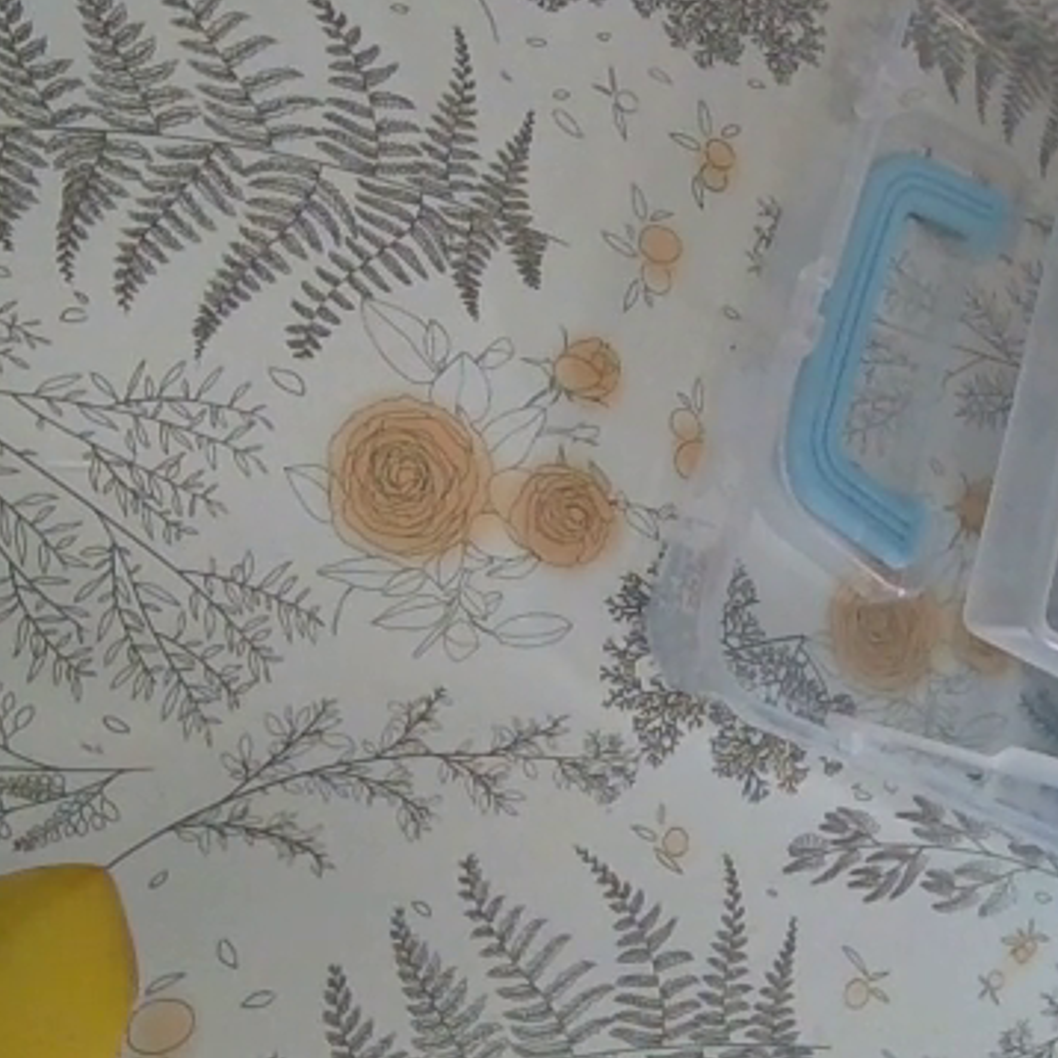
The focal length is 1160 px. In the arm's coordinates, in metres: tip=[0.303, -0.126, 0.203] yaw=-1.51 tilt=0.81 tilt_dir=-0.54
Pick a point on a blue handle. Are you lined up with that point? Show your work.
Blue handle: pixel (879, 373)
Spot straight below the gripper: (265, 794)
Error right in the image ≈ 0.174 m
Error up in the image ≈ 0.119 m
Image right, in the arm's axes = (cos(yaw), sin(yaw)) = (cos(-1.51), sin(-1.51)) = (0.061, -0.998)
Image up, in the arm's axes = (-sin(yaw), cos(yaw)) = (0.998, 0.061)
Move = error right × image right + error up × image up = 0.174 × (0.061, -0.998) + 0.119 × (0.998, 0.061) = (0.129, -0.166) m
Goal = tip + move = (0.303, -0.126) + (0.129, -0.166) = (0.432, -0.292) m
Distance to move = √(0.129² + (-0.166)²) = 0.210 m
Lined up (within 0.02 m)? 0.210 ≥ 0.02, so no
